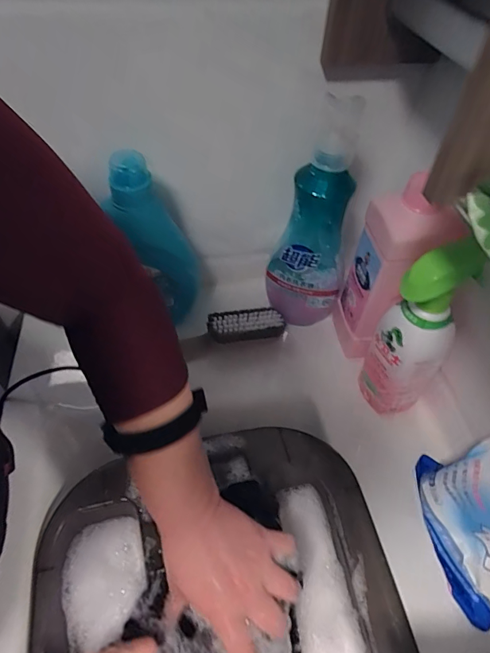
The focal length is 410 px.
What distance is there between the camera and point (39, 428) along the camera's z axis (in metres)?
0.468

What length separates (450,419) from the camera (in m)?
0.456

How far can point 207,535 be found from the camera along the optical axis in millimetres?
355

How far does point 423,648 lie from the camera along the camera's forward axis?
35.6 centimetres

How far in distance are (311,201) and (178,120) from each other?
27.0 cm

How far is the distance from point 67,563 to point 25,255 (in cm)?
30.9

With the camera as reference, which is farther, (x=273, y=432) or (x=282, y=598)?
(x=273, y=432)

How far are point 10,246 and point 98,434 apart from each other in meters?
0.272

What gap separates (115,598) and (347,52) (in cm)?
64.5

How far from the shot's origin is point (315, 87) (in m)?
0.433

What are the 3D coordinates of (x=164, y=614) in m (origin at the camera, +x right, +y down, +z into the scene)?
(-0.075, 0.266, 0.380)

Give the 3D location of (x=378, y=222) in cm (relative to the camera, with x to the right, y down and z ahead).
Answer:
(13.5, -10.5, 41.5)

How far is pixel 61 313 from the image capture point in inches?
12.54

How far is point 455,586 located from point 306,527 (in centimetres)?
15.7

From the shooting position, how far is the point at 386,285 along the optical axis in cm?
44.2

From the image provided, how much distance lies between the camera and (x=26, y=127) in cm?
24.5

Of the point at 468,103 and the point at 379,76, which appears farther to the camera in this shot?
the point at 379,76

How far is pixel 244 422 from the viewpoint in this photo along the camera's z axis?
517mm

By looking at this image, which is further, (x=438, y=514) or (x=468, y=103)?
(x=438, y=514)

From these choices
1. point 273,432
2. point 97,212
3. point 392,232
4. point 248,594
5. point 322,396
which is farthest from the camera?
point 322,396

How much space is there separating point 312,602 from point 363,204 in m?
0.495

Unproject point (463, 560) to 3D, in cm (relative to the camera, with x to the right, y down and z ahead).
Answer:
(20.5, 21.9, 38.5)

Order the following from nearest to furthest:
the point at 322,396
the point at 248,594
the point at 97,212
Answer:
the point at 97,212, the point at 248,594, the point at 322,396
